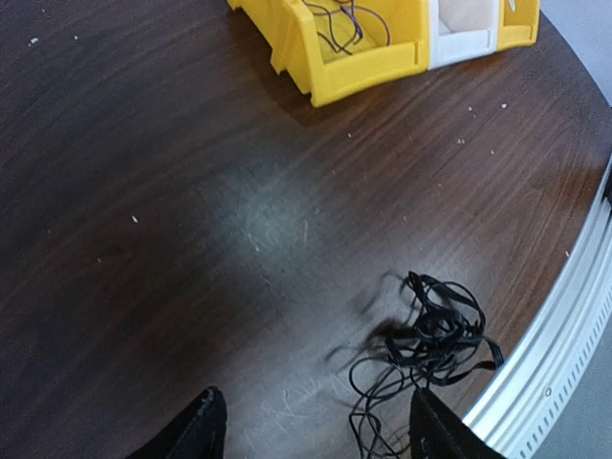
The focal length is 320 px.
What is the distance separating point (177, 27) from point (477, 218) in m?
0.319

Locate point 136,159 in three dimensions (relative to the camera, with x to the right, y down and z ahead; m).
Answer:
(-0.128, -0.057, 0.202)

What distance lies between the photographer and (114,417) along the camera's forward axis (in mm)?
169

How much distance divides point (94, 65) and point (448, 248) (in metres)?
0.339

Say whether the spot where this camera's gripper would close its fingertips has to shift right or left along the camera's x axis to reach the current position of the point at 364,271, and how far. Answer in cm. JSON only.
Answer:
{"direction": "right", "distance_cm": 3.5}

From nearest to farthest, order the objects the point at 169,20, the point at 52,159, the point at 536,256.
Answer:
the point at 52,159, the point at 169,20, the point at 536,256

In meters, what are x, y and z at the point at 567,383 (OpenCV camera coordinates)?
(0.290, 0.165, 0.264)

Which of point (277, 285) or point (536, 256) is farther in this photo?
point (536, 256)

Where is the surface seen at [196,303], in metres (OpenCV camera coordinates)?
(-0.077, 0.042, 0.198)

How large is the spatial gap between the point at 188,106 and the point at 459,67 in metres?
0.280

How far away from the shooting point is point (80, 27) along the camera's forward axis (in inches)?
8.02

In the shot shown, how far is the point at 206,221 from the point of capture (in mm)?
208

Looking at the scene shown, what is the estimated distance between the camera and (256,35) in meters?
0.242

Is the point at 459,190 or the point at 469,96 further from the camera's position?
the point at 469,96

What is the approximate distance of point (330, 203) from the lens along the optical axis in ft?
0.758

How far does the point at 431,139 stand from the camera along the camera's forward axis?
10.40 inches

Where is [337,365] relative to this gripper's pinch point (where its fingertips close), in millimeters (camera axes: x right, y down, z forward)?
(15, 35, 120)

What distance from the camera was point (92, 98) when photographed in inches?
7.85

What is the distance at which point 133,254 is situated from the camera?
0.193m

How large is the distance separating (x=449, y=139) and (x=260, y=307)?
22.0cm

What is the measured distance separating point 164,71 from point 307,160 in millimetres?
140

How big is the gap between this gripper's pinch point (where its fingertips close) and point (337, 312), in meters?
0.127

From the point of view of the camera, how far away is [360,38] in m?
0.262

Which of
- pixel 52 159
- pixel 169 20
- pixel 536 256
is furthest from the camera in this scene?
pixel 536 256

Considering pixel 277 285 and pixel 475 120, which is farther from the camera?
pixel 475 120

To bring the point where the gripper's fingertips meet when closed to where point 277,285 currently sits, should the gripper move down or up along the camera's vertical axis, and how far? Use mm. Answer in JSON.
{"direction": "up", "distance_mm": 22}

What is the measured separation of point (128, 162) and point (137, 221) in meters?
0.045
